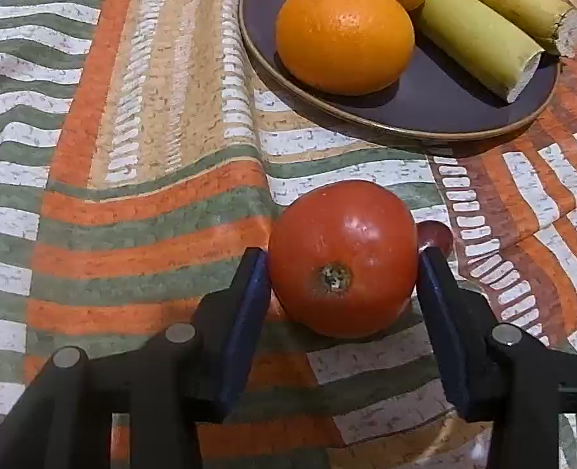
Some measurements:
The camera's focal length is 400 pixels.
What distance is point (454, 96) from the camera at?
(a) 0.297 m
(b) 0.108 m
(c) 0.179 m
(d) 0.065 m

c

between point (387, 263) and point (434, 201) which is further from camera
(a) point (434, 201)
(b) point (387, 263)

a

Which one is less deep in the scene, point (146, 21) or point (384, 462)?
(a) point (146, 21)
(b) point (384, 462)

b

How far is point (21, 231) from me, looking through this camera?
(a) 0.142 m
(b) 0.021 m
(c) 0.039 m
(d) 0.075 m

a

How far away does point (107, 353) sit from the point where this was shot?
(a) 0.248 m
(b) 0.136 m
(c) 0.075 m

b

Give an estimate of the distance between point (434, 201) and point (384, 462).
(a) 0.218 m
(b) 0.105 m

b

